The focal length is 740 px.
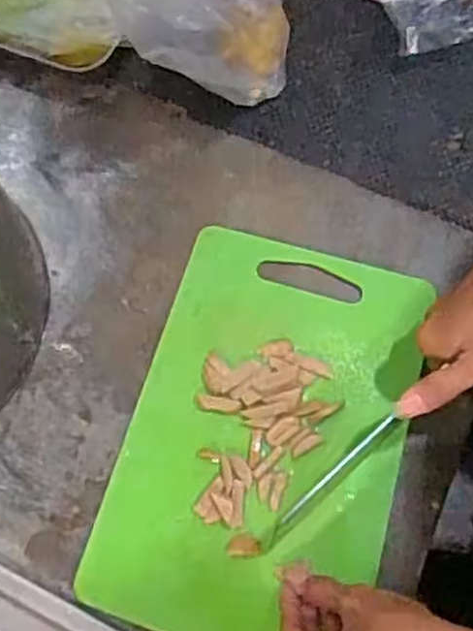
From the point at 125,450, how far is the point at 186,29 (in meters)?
0.33

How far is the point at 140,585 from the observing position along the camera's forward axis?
55.7 cm

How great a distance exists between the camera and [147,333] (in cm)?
61.5

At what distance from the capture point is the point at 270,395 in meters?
0.58

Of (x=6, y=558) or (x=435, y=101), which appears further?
(x=435, y=101)

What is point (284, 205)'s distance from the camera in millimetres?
638

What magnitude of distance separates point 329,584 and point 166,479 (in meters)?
0.14

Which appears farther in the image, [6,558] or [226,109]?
[226,109]

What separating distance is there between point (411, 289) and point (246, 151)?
7.43 inches

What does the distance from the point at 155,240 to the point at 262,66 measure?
18.4 cm

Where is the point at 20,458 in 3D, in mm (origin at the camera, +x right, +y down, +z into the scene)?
(-165, 105, 589)

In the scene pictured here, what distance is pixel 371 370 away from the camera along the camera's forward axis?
59.0 cm

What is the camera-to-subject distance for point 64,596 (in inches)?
22.13

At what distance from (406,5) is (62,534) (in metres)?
0.54

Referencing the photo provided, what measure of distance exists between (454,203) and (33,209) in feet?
1.20

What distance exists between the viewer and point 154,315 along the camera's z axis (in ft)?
2.03

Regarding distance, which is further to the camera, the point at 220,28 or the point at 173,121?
the point at 173,121

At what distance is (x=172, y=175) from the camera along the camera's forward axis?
0.65 m

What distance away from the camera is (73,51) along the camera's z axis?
0.64 metres

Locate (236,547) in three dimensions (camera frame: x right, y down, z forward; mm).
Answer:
(0, 160, 561)

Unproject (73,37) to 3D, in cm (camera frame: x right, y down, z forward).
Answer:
(-14.5, -24.8, 62.8)
